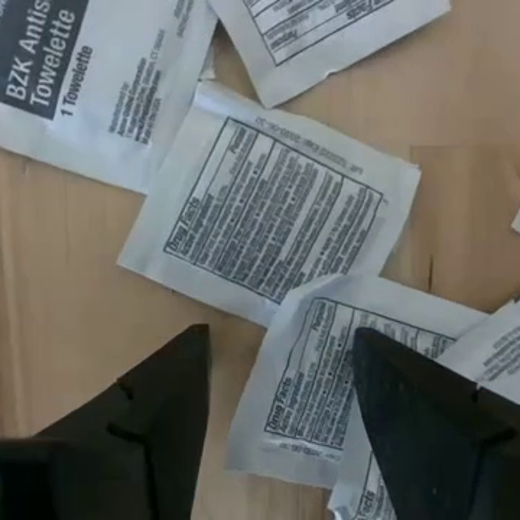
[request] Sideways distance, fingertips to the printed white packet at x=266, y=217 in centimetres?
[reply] 0.4 to the left
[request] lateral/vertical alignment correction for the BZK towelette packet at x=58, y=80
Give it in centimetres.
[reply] 5.0 to the left and 5.8 up
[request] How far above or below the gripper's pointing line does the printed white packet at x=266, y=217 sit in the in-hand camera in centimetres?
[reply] 2.8 up
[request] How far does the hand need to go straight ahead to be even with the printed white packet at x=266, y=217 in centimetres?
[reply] 1.2
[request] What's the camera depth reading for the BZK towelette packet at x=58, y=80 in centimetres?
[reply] 10.3
